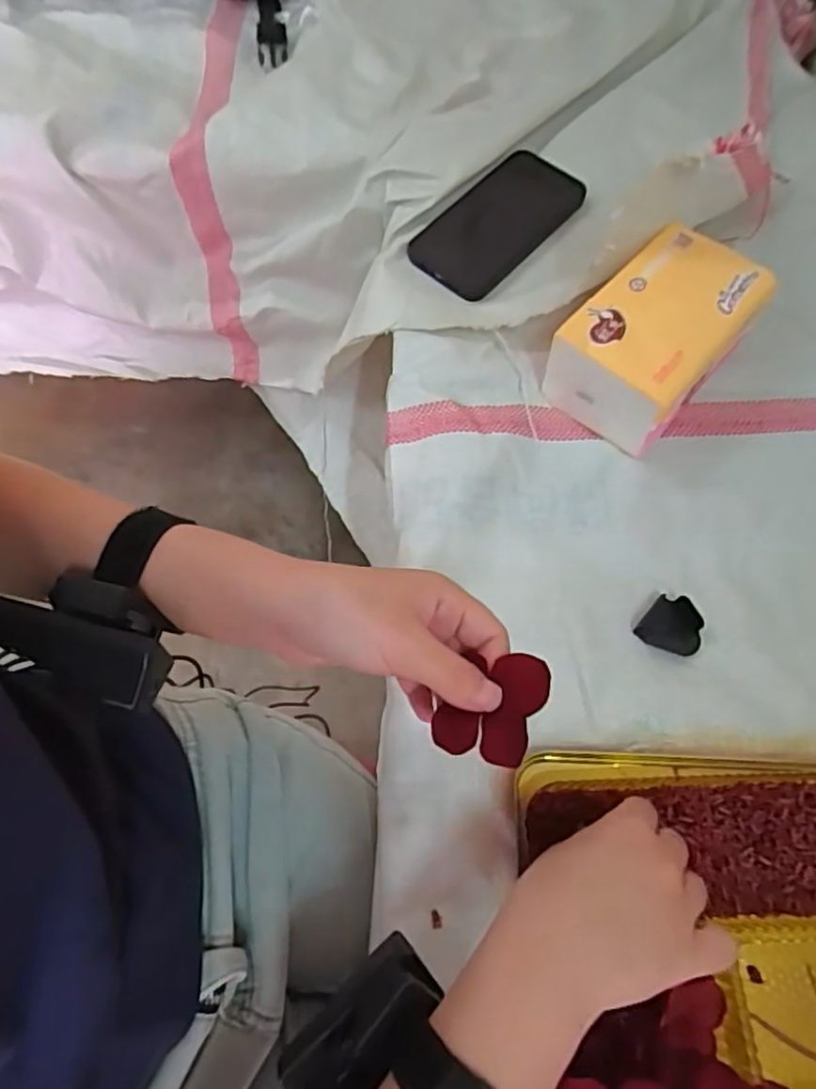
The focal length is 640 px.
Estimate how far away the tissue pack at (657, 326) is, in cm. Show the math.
Edge pixels: (724, 244), (576, 420)
Real span across the view ≈ 16.7 cm
Apparent span = √((724 - 576)² + (420 - 244)²) = 230 px
Depth = focal length × real span / apparent span = 640 × 16.7 / 230 = 46.5 cm
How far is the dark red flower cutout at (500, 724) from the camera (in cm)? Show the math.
Edge pixels: (532, 655), (487, 763)
Real span across the view ≈ 5.1 cm
Apparent span = √((532 - 487)² + (763 - 655)²) = 117 px
Depth = focal length × real span / apparent span = 640 × 5.1 / 117 = 27.9 cm
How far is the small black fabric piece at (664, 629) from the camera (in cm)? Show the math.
Edge pixels: (632, 627), (703, 627)
Real span across the view ≈ 4.6 cm
Apparent span = 703 - 632 = 71 px
Depth = focal length × real span / apparent span = 640 × 4.6 / 71 = 41.5 cm
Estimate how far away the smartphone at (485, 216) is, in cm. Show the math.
Edge pixels: (436, 281), (557, 167)
Real span across the view ≈ 14.4 cm
Apparent span = √((557 - 436)² + (281 - 167)²) = 166 px
Depth = focal length × real span / apparent span = 640 × 14.4 / 166 = 55.5 cm
